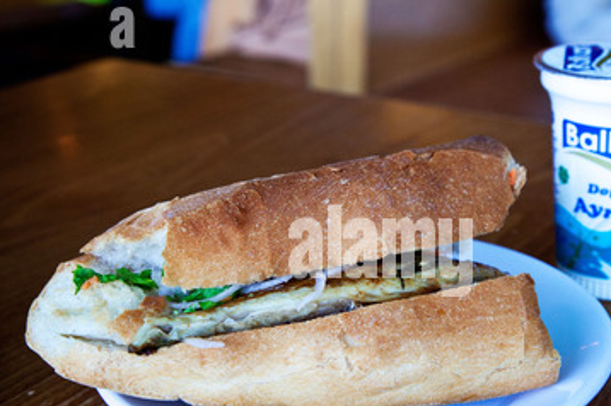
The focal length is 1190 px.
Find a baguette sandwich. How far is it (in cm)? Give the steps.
Location: (308, 290)
Endpoints: (31, 316), (523, 275)
Size in pixels = √((523 − 31)² + (316 − 275)²) = 494 px
Real size ≈ 19.5 cm
Depth = focal length × real size ÷ size in pixels = 1190 × 19.5 ÷ 494 = 47.0 cm
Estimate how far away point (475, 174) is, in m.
0.498
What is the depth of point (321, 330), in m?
0.456
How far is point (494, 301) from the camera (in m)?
0.473
